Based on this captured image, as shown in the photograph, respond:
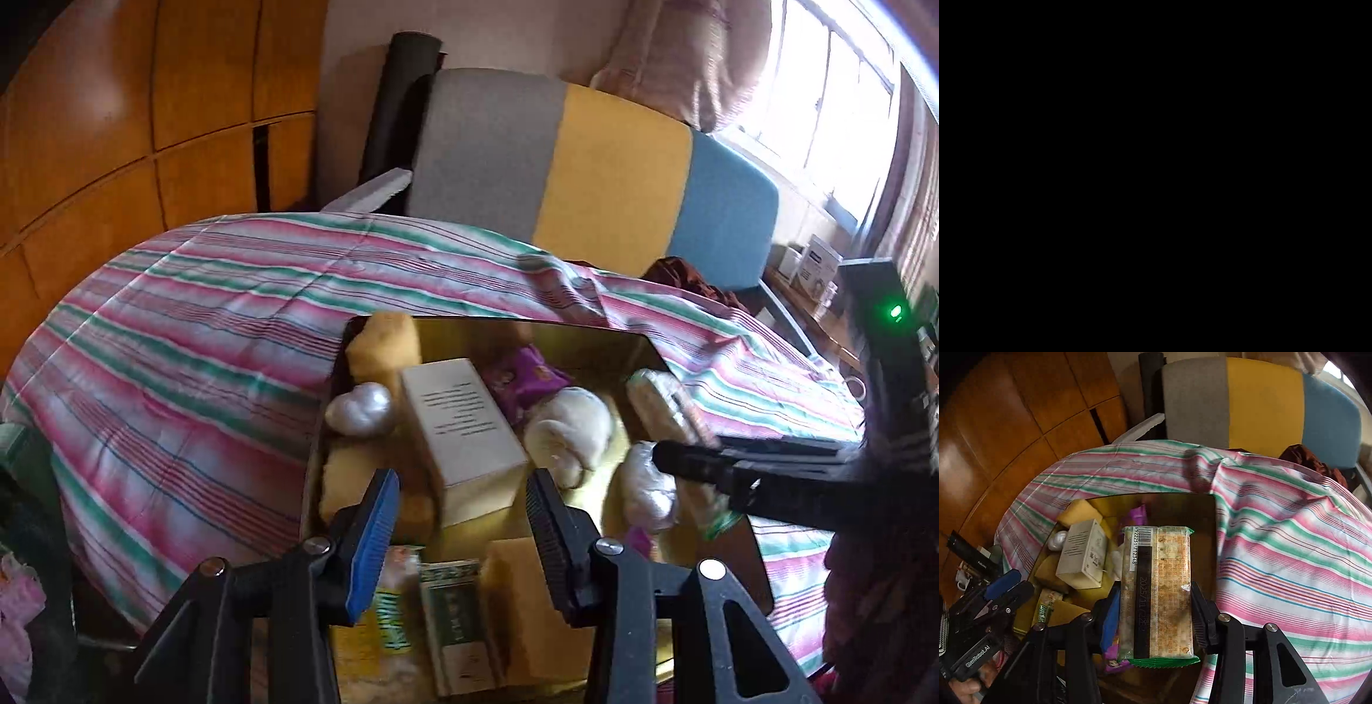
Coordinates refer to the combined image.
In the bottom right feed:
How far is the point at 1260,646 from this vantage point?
0.189ft

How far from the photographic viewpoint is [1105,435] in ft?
3.283

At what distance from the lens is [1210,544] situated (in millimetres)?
233

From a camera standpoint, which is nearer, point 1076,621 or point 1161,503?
point 1076,621

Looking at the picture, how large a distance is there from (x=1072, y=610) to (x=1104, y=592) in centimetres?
7.0

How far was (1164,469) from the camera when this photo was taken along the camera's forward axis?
0.365 metres

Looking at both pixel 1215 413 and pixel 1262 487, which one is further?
pixel 1215 413

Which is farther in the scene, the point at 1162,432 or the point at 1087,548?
the point at 1162,432

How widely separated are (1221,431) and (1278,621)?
0.859 meters

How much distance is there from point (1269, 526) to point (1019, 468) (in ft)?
3.440

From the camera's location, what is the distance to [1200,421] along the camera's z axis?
0.687 meters

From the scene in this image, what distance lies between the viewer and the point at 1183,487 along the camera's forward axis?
315mm

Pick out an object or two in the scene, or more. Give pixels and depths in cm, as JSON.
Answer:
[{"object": "tray", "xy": [1205, 514], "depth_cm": 24.6}, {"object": "striped bedspread", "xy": [1291, 542], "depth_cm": 20.1}, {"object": "white box", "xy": [1082, 558], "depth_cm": 20.6}, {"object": "cracker packet", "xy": [1157, 590], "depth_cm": 10.5}]

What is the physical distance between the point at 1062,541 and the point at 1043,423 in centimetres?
89.4

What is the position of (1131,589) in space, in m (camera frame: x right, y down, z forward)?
(-0.015, 0.032, 0.106)

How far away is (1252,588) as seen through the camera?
7.12 inches

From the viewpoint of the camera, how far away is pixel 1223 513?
0.819ft

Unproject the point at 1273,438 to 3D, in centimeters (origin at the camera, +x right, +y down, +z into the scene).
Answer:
(56.3, -48.9, 52.4)
